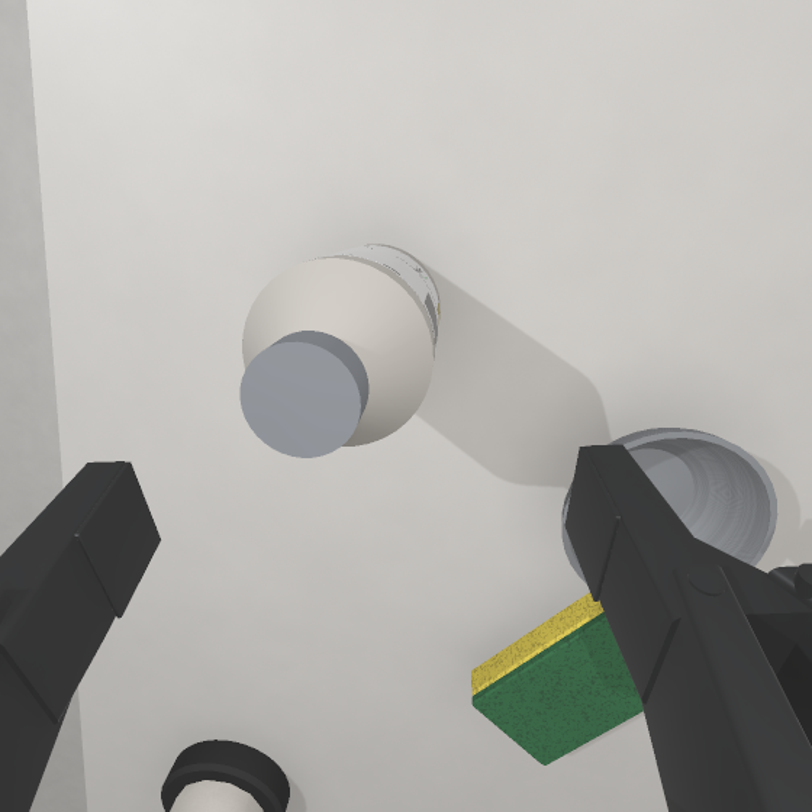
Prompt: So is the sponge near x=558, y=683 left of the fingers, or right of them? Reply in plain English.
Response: Hmm, right.

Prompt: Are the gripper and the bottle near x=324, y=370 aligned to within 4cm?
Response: Yes.

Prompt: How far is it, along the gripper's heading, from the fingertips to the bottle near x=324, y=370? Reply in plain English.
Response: 2.7cm ahead.

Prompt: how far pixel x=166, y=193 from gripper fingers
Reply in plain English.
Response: About 21.0cm straight-line.

